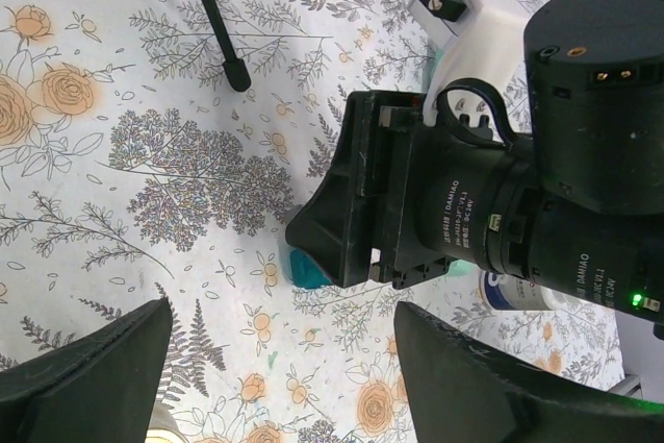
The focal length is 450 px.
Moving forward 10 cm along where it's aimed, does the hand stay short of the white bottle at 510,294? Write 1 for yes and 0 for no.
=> 1
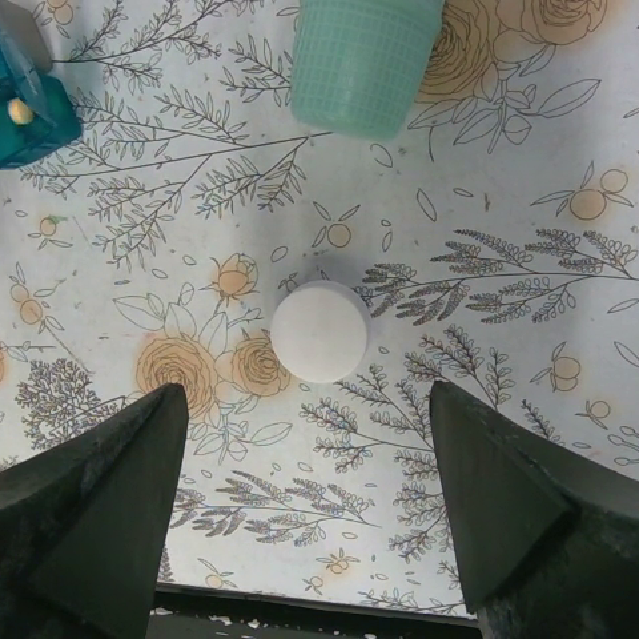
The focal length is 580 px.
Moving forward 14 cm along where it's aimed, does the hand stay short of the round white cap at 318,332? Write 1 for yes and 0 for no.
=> 0
